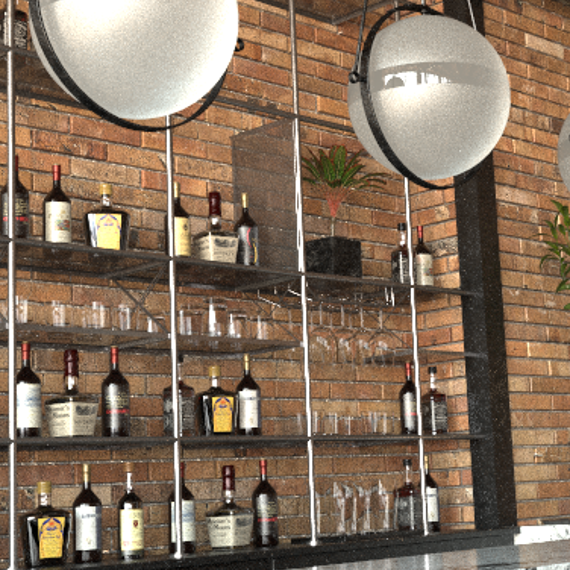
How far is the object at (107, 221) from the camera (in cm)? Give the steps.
Endpoints: (107, 183), (106, 251)
Actual size ~ 21.9 cm
Apparent size = sqrt((107 - 106)**2 + (251 - 183)**2) = 68 px
Focal length ~ 1340 px
Depth = focal length * actual size / apparent size = 1340 * 21.9 / 68 = 431.6 cm
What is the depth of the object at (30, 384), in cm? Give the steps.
Endpoints: (28, 342), (28, 437)
Actual size ~ 28.4 cm
Apparent size = 437 - 342 = 95 px
Depth = focal length * actual size / apparent size = 1340 * 28.4 / 95 = 400.6 cm
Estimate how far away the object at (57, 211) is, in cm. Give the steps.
Endpoints: (57, 163), (57, 246)
Actual size ~ 25.7 cm
Apparent size = 246 - 163 = 83 px
Depth = focal length * actual size / apparent size = 1340 * 25.7 / 83 = 414.9 cm
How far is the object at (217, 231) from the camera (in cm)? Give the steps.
Endpoints: (216, 189), (211, 264)
Actual size ~ 25.7 cm
Apparent size = sqrt((216 - 211)**2 + (264 - 189)**2) = 75 px
Depth = focal length * actual size / apparent size = 1340 * 25.7 / 75 = 459.2 cm
